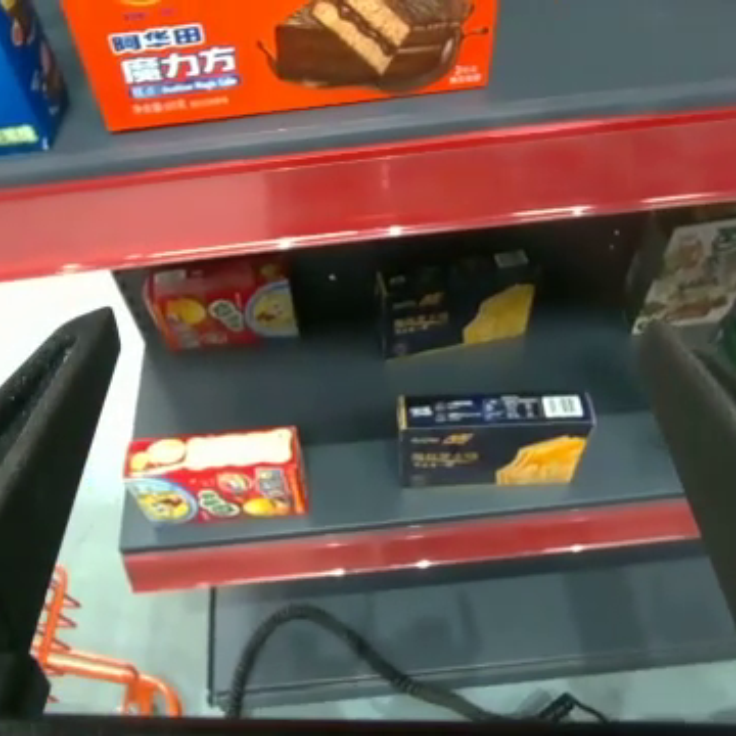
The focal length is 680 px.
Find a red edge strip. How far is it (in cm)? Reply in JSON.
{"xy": [640, 162], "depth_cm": 28.6}
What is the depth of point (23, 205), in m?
0.285
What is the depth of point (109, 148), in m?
0.289
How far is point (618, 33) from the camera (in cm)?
31.5
